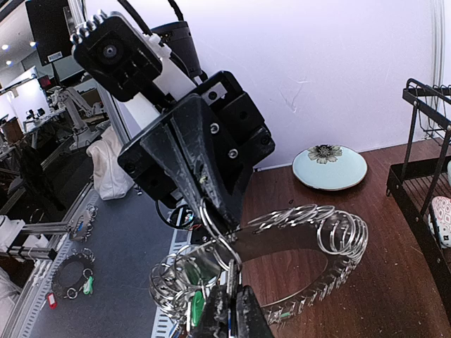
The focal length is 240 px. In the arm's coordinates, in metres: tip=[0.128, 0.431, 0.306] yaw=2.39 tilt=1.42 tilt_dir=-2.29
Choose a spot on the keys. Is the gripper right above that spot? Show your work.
Keys: at (230, 271)
Spot straight below the gripper: (232, 295)
Gap right in the image ≈ 0.002 m
Gap up in the image ≈ 0.007 m
Image right, in the arm's axes = (cos(yaw), sin(yaw)) = (cos(2.39), sin(2.39)) = (-0.731, 0.683)
Image up, in the arm's axes = (-sin(yaw), cos(yaw)) = (-0.683, -0.731)
Move = gap right × image right + gap up × image up = 0.002 × (-0.731, 0.683) + 0.007 × (-0.683, -0.731) = (-0.006, -0.004) m
Target = tip + move = (0.128, 0.431) + (-0.006, -0.004) = (0.122, 0.427) m
Length of the move = √((-0.006)² + (-0.004)²) = 0.007 m
Lined up (within 0.02 m)? 0.007 < 0.02, so yes
